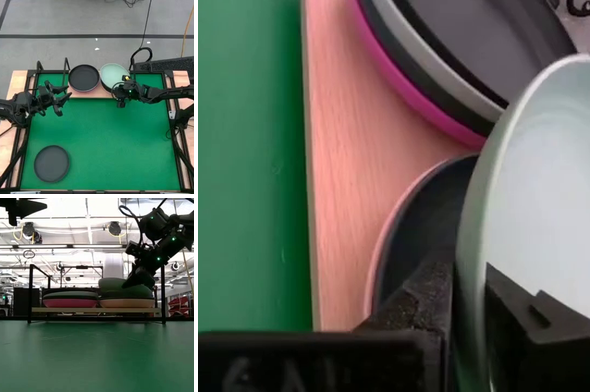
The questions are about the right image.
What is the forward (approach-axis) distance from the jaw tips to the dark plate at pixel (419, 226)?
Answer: 0.063 m
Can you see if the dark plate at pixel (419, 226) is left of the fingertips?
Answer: yes
